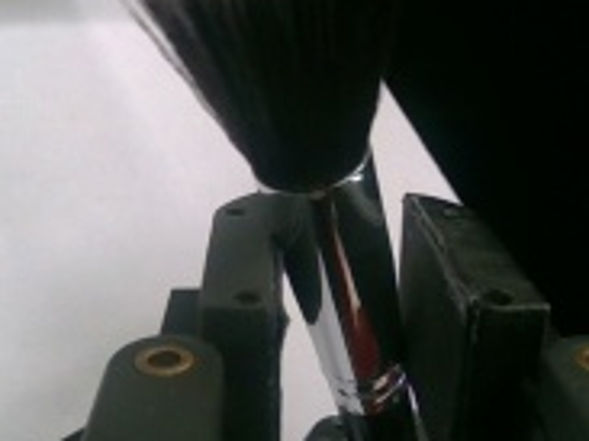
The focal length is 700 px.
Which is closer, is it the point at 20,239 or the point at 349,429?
the point at 349,429

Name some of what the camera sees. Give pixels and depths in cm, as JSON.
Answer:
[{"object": "makeup brush", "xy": [297, 40], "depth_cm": 8.5}]

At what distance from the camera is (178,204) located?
0.273 m

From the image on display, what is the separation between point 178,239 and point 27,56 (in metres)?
0.084

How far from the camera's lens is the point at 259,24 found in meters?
0.084

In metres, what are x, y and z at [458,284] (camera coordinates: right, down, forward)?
(0.020, 0.008, 0.084)

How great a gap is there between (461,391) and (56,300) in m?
0.154

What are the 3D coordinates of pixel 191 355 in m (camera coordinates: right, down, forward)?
(-0.011, 0.014, 0.073)

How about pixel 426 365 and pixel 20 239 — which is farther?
pixel 20 239

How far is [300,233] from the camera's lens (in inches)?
3.87

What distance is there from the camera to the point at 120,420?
63 millimetres

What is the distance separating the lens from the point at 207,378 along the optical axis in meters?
0.070

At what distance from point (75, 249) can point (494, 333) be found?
0.558ft

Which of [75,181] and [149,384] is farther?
[75,181]

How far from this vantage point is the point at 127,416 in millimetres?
63

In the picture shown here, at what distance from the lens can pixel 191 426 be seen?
0.063 meters

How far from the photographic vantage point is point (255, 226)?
10.0 centimetres
